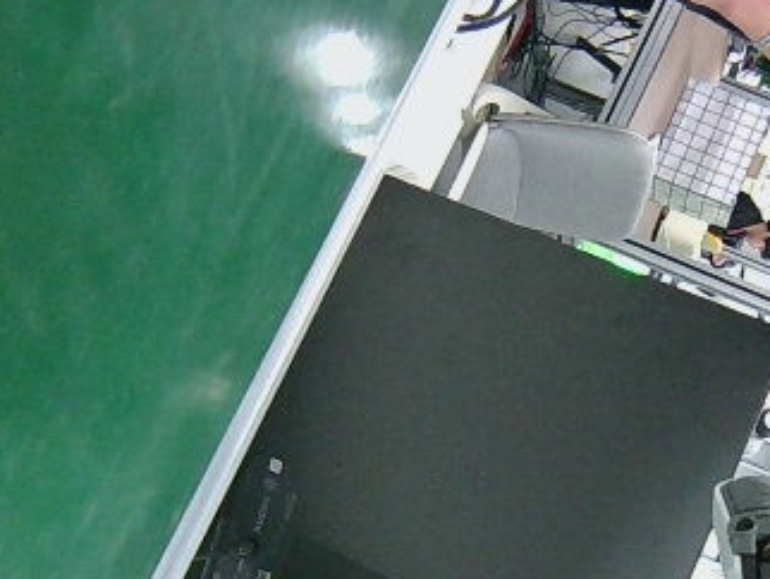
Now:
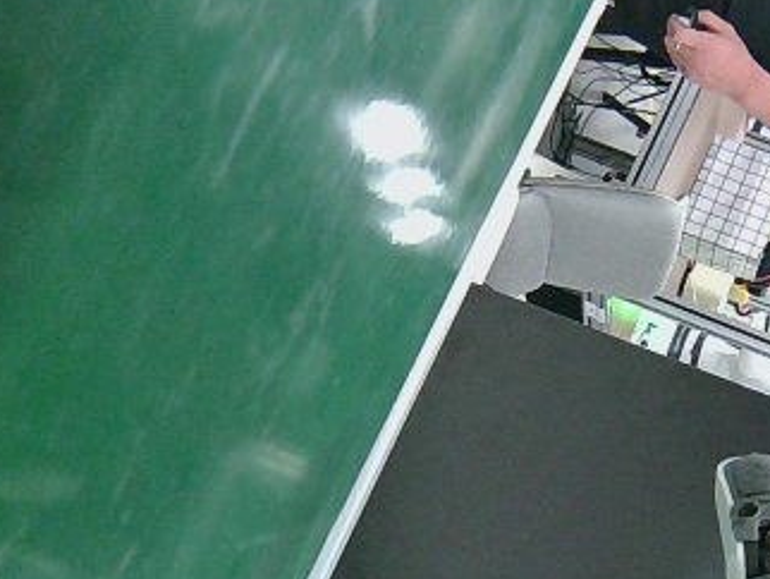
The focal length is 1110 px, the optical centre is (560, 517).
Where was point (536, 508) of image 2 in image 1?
[491, 421]
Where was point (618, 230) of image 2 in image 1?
[588, 170]
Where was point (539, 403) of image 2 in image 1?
[494, 313]
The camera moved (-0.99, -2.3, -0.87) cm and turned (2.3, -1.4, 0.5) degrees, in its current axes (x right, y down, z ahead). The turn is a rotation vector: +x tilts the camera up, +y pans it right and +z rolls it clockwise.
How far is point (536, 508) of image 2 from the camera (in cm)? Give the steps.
In image 1: (491, 421)
Lens distortion: small
Corrected for the turn = (491, 421) rotated by (-2.3, 1.4, -0.5) degrees = (518, 466)
Parallax in y = 466 − 508 = -42 px
Pixels from centre = 466 − 517 = -51 px
Depth = (focal length × move down − pixels from centre × move ahead) / parallax = (1110 × (-2.3) − (-51) × (-0.87)) / (-42) = (-2553 − 44.37) / (-42) = -2597.37 / (-42) = 61.8 cm
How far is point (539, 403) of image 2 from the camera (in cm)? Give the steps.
In image 1: (494, 313)
Lens distortion: small
Corrected for the turn = (494, 313) rotated by (-2.3, 1.4, -0.5) degrees = (520, 359)
Parallax in y = 359 − 403 = -44 px
Pixels from centre = 359 − 517 = -158 px
Depth = (focal length × move down − pixels from centre × move ahead) / parallax = (1110 × (-2.3) − (-158) × (-0.87)) / (-44) = (-2553 − 137.46) / (-44) = -2690.46 / (-44) = 61.1 cm
